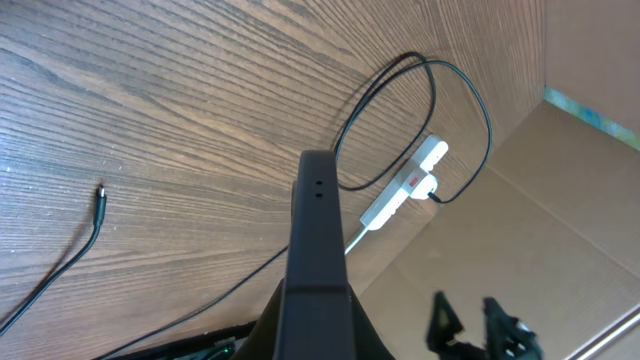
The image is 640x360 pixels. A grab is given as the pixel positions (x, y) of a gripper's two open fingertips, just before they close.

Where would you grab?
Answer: [[75, 226], [113, 225]]

